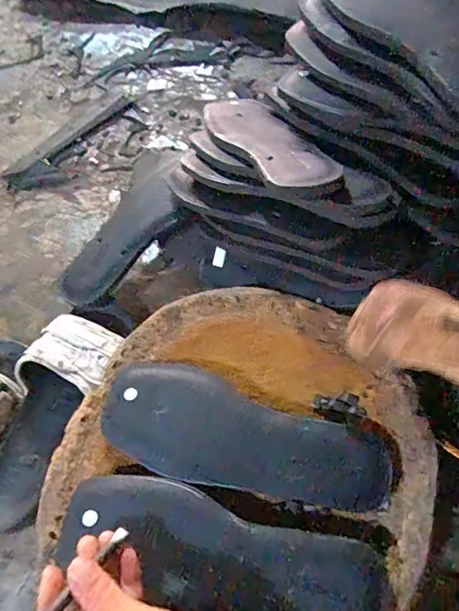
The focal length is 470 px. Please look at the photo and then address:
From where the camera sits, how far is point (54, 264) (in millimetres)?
667

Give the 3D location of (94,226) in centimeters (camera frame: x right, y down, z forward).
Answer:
(-19.6, -11.7, 70.1)

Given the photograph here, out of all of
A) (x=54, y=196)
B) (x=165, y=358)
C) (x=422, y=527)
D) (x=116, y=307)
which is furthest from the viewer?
(x=54, y=196)

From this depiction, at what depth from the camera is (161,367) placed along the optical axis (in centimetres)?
47.5

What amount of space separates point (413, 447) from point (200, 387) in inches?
8.08

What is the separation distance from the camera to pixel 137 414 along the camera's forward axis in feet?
1.506

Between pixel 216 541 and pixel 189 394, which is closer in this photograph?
pixel 216 541

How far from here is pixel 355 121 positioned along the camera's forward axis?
1.571 feet

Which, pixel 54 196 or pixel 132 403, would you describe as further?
pixel 54 196

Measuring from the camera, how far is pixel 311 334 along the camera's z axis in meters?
0.496

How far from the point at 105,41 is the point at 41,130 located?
23.7 centimetres

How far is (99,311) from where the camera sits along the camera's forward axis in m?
0.629

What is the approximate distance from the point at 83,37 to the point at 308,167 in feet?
2.312

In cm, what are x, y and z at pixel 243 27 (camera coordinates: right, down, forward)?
(2.5, -51.6, 83.5)

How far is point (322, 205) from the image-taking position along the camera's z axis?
45.2cm

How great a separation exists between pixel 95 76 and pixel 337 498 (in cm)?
80.0

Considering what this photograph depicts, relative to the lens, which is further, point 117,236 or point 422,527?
point 117,236

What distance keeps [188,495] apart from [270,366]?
0.142 metres

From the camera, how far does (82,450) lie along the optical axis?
0.461 m

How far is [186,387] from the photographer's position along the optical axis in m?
0.466

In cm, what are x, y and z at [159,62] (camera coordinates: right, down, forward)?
(-12.8, -44.8, 84.3)

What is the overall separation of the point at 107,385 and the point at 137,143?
452 mm

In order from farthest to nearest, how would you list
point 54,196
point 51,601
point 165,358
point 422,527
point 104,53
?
point 104,53 → point 54,196 → point 165,358 → point 422,527 → point 51,601
